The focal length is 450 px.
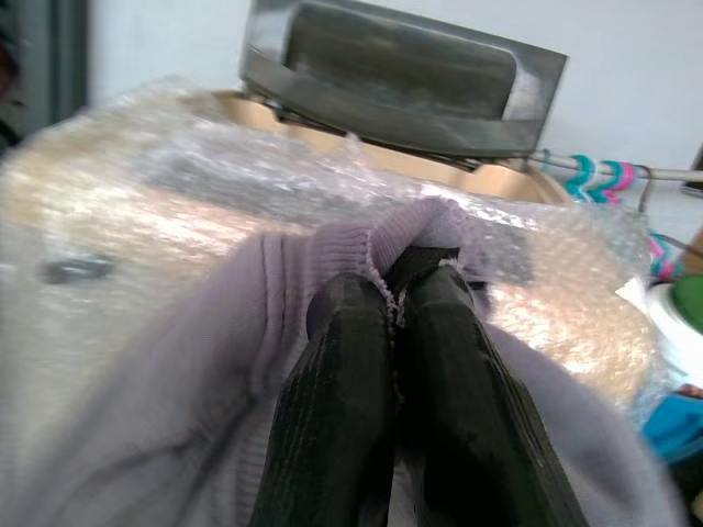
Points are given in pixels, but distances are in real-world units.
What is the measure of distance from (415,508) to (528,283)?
247 millimetres

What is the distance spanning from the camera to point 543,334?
10.88 inches

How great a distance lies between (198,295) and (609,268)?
0.30 m

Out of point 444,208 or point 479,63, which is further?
point 479,63

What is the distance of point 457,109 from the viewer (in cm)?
57.3

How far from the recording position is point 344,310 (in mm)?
73

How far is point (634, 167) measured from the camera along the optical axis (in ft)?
2.11

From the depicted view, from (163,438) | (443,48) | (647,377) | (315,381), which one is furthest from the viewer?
(443,48)

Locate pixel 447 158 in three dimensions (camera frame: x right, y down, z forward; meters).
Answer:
(0.123, -0.128, 0.570)

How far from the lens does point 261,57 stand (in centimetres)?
57.2

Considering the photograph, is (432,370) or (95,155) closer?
(432,370)

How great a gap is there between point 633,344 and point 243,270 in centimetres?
27.7

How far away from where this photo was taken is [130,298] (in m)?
0.27

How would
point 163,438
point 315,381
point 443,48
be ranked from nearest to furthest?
point 315,381, point 163,438, point 443,48

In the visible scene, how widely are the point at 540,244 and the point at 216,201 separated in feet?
0.74

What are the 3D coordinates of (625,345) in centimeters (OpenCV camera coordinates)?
(17.3, 5.5, 28.1)

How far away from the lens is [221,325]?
3.75 inches

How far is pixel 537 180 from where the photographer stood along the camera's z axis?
515mm

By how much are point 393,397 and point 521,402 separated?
0.02 meters

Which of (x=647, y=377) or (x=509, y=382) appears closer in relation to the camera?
(x=509, y=382)

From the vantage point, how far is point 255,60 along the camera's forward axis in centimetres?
57.4

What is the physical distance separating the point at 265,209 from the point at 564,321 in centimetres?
20.4

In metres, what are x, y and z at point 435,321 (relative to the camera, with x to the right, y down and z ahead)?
(0.013, 0.010, 0.072)
